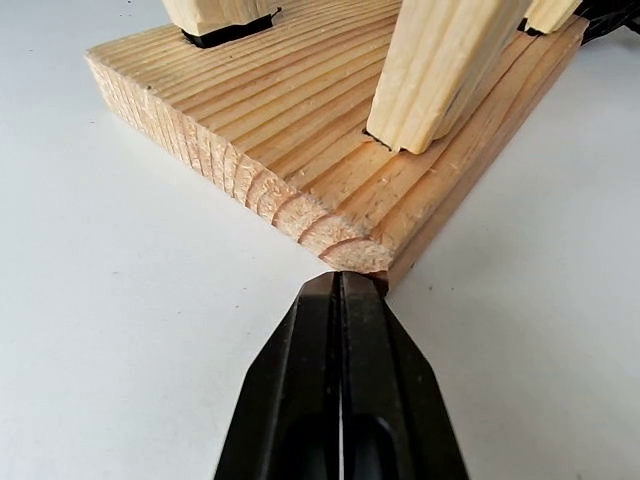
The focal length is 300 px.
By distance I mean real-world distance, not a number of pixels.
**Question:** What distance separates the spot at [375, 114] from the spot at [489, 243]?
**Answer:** 7.0cm.

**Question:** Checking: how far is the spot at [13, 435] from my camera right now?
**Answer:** 7.9cm.

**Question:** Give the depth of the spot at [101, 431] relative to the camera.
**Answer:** 8.2cm.

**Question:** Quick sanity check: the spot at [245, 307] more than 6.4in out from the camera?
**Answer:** No.

